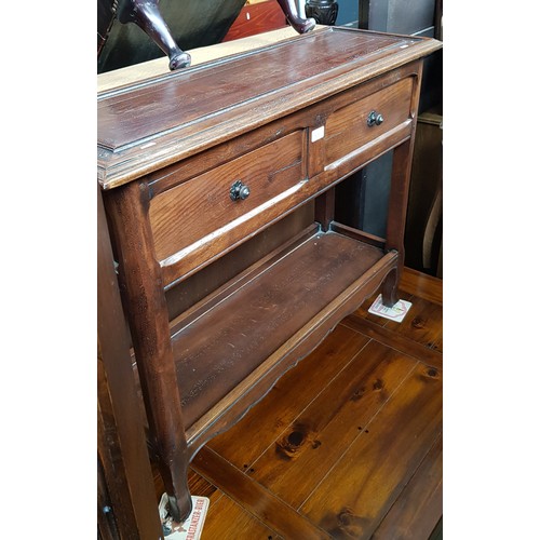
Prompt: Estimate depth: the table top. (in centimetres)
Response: 171

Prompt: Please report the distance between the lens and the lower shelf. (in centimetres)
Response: 213

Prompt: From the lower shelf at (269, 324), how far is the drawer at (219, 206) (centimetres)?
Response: 55

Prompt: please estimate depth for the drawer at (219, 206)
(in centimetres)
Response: 166

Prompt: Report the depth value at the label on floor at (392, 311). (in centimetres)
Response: 258

